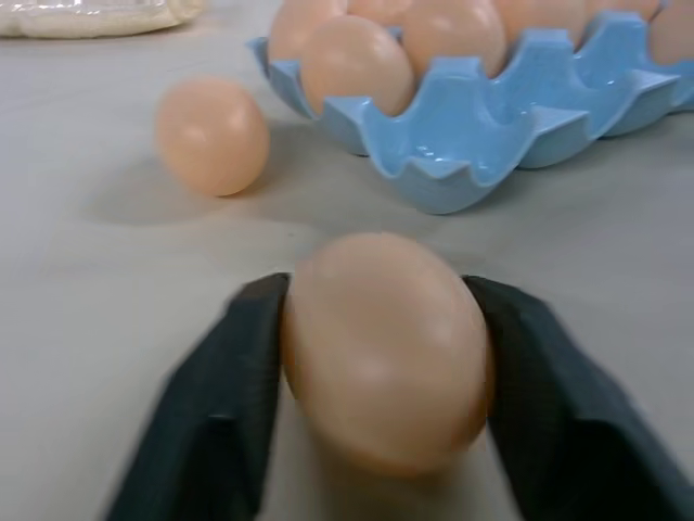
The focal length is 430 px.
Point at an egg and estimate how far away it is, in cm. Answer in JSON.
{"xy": [378, 346], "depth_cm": 7.4}
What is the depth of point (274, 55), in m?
0.175
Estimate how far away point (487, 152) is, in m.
0.141
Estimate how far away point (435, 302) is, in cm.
7.9
